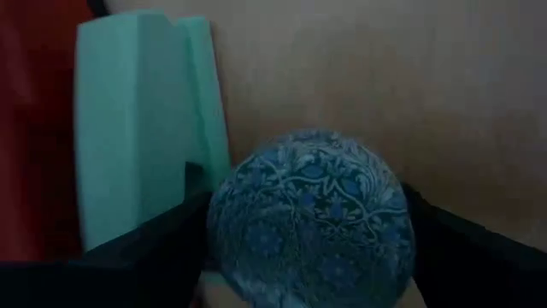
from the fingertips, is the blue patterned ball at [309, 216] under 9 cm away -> Yes
